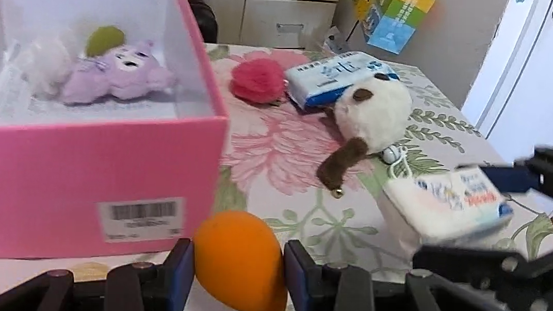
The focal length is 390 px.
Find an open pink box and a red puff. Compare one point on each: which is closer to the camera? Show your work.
Open pink box: pixel (51, 180), depth: about 18.2 cm
Red puff: pixel (257, 79), depth: about 38.4 cm
Depths: 18.2 < 38.4
Answer: open pink box
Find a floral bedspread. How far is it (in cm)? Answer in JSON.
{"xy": [273, 160], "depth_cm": 34.1}
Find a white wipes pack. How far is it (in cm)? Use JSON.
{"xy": [448, 203], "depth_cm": 18.5}
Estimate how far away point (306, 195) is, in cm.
31.5
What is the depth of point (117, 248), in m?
0.24
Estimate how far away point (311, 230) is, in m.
0.29
